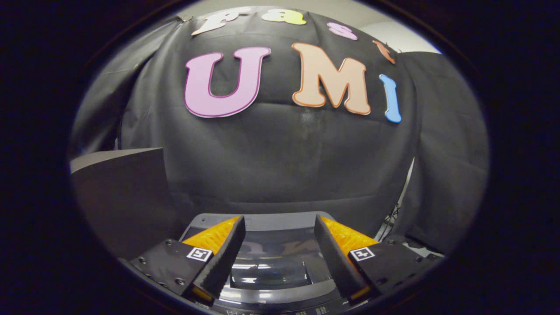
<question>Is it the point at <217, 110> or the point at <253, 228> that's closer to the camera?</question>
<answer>the point at <253, 228></answer>
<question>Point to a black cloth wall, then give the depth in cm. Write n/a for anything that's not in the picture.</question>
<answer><280, 166>, 46.3 centimeters</answer>
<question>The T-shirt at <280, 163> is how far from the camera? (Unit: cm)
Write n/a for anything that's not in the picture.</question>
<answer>n/a</answer>
